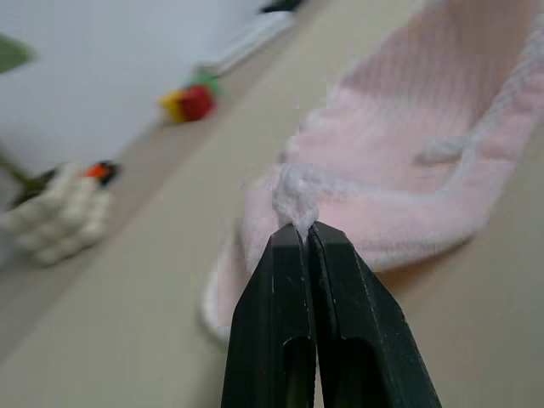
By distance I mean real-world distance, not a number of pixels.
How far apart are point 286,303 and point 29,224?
0.410 meters

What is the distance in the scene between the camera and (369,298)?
2.55 inches

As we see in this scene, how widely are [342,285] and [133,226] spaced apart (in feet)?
1.171

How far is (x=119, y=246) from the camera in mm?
363

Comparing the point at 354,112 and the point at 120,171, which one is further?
the point at 120,171

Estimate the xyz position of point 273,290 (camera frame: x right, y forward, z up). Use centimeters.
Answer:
(0.0, 6.6, -1.7)

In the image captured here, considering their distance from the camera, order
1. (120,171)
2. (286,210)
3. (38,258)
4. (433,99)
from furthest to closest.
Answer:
(120,171) > (38,258) > (433,99) > (286,210)

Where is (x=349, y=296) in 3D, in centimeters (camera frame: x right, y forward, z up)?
(1.5, 6.5, -1.8)

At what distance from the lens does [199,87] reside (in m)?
0.512

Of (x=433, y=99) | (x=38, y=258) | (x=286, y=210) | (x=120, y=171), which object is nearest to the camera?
(x=286, y=210)

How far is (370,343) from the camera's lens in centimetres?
5.8

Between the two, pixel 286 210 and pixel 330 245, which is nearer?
pixel 330 245

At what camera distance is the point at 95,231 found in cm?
38.7

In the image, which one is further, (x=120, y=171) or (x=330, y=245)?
(x=120, y=171)

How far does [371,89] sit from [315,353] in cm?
23.4

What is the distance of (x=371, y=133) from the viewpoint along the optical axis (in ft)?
0.768

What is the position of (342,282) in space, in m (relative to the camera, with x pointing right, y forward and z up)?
(0.014, 0.067, -0.016)

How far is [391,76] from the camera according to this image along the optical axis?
0.820 ft

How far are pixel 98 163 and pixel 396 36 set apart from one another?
0.483 m

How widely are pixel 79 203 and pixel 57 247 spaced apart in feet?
0.219

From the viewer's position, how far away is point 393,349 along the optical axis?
0.189 ft

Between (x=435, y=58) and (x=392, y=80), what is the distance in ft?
0.104

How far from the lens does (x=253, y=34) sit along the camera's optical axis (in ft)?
2.060
